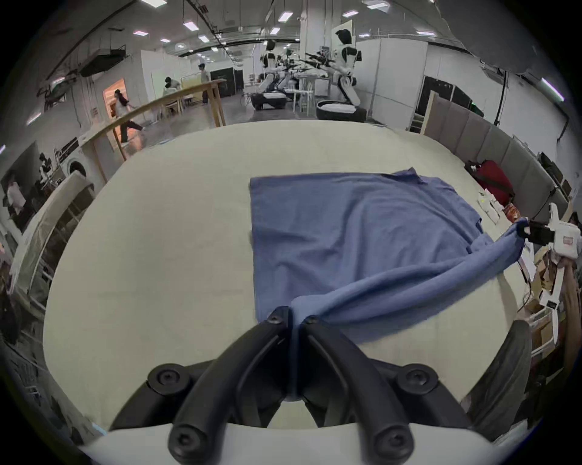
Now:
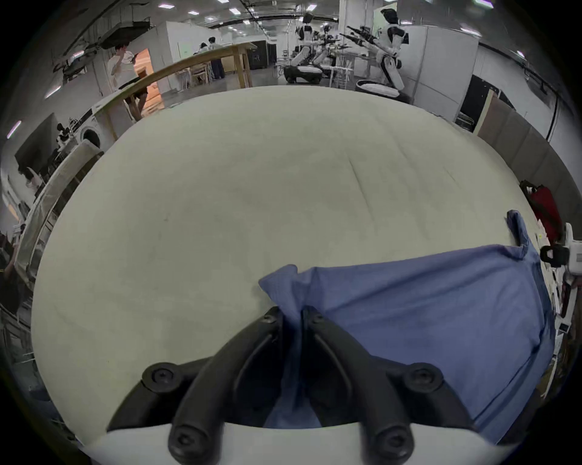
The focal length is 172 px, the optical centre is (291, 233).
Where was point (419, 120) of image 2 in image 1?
[359, 137]
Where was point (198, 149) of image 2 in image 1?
[203, 180]
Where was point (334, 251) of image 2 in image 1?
[286, 221]
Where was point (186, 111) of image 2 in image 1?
[179, 150]
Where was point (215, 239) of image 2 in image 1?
[229, 223]
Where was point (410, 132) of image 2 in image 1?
[344, 150]
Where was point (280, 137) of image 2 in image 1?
[255, 170]
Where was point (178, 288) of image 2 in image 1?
[213, 246]
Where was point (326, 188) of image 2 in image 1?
[281, 195]
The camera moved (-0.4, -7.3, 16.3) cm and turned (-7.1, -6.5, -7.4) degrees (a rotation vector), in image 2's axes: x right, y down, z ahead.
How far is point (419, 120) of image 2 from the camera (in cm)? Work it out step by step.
Same point in image 1: (359, 137)
Lens distortion: too large to triangulate
Depth: about 38.7 cm
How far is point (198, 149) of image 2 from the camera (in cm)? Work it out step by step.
Same point in image 1: (203, 180)
Lens distortion: too large to triangulate
Depth: about 24.3 cm
